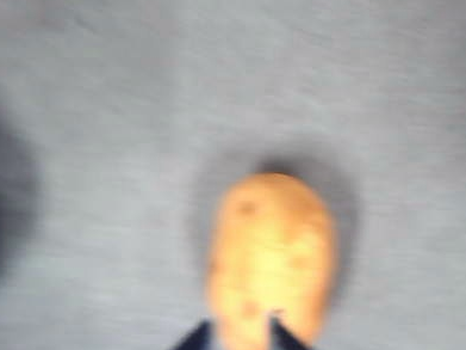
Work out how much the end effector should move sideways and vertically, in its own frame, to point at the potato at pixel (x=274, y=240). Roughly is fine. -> To center the potato at pixel (x=274, y=240) on the tool axis, the gripper moves 14 millimetres right and 25 millimetres down.
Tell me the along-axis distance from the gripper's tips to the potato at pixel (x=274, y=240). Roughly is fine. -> Close to 119 millimetres.
